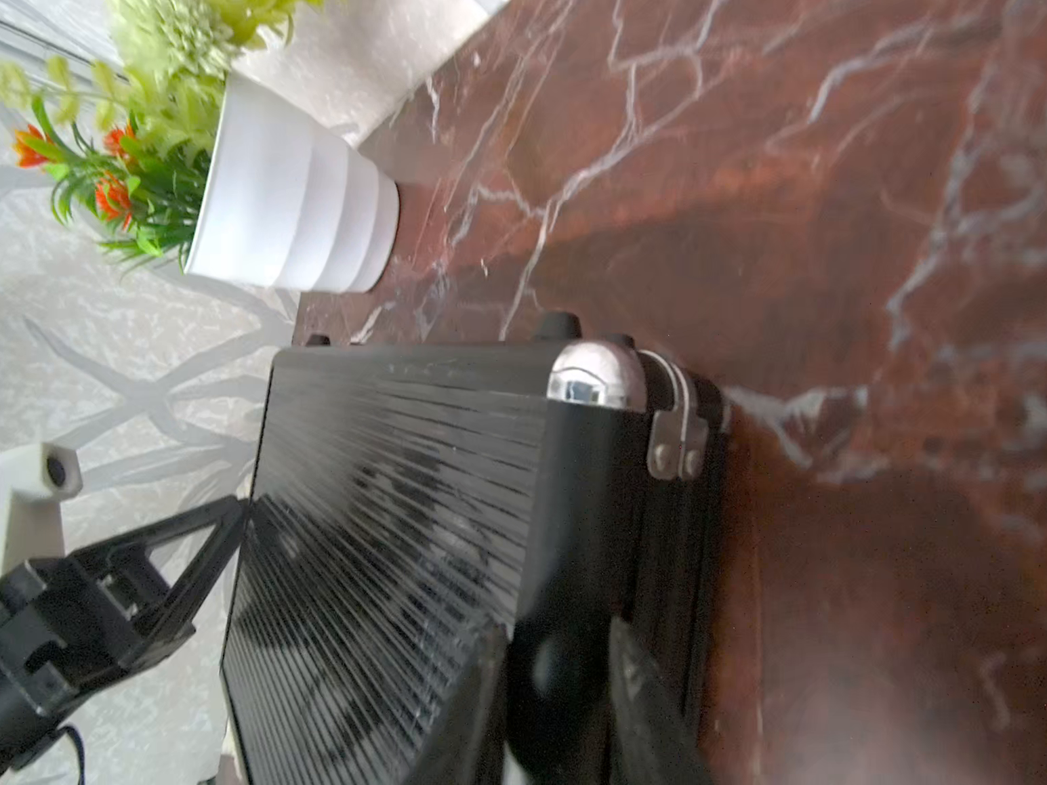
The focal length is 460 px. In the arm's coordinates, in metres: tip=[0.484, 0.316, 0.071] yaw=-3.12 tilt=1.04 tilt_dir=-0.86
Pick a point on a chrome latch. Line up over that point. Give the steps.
Chrome latch: pixel (678, 433)
Spot straight below the gripper: (555, 642)
Gap right in the picture ≈ 0.021 m
Gap up in the picture ≈ 0.041 m
Picture right, in the arm's axes = (cos(yaw), sin(yaw)) = (cos(-3.12), sin(-3.12)) = (-1.000, -0.022)
Picture up, in the arm's axes = (-sin(yaw), cos(yaw)) = (0.022, -1.000)
Move = gap right × picture right + gap up × picture up = 0.021 × (-1.000, -0.022) + 0.041 × (0.022, -1.000) = (-0.020, -0.041) m
Goal = tip + move = (0.484, 0.316) + (-0.020, -0.041) = (0.464, 0.275) m
Length of the move = √((-0.020)² + (-0.041)²) = 0.046 m
Lined up before the move (within 0.02 m)? 0.046 ≥ 0.02, so no
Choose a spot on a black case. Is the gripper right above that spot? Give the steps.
Black case: pixel (480, 484)
Spot straight below the gripper: (555, 642)
Gap right in the picture ≈ -0.030 m
Gap up in the picture ≈ 0.032 m
Picture right, in the arm's axes = (cos(yaw), sin(yaw)) = (cos(-3.12), sin(-3.12)) = (-1.000, -0.022)
Picture up, in the arm's axes = (-sin(yaw), cos(yaw)) = (0.022, -1.000)
Move = gap right × picture right + gap up × picture up = -0.030 × (-1.000, -0.022) + 0.032 × (0.022, -1.000) = (0.031, -0.031) m
Goal = tip + move = (0.484, 0.316) + (0.031, -0.031) = (0.515, 0.285) m
Length of the move = √(0.031² + (-0.031)²) = 0.044 m
Lined up (within 0.02 m)? 0.044 ≥ 0.02, so no
